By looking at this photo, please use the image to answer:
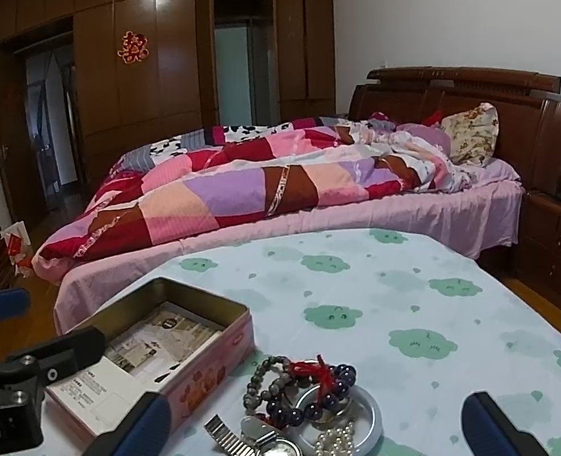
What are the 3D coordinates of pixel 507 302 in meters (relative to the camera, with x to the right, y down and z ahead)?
(0.274, 0.079, 0.352)

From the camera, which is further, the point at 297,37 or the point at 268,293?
the point at 297,37

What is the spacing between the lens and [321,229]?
1090 millimetres

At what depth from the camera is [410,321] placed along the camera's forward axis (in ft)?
1.157

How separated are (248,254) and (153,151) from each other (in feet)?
5.593

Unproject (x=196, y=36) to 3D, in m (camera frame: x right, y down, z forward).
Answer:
(-0.832, -1.892, 2.971)

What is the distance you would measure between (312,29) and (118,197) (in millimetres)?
2934

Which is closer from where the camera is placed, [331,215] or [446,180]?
[331,215]

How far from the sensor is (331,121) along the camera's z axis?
8.266 feet

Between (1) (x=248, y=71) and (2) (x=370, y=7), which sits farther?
(1) (x=248, y=71)

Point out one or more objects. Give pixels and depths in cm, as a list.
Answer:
- cloud-print desk (438,317): 35.0 cm

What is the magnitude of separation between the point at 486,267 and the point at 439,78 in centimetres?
131.9

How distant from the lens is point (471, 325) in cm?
32.8

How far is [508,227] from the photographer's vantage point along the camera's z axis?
135.2 centimetres

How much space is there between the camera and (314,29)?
3252mm

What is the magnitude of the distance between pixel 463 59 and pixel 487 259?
4.556 feet

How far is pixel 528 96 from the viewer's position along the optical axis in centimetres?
141.2

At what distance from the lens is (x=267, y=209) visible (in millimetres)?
1092
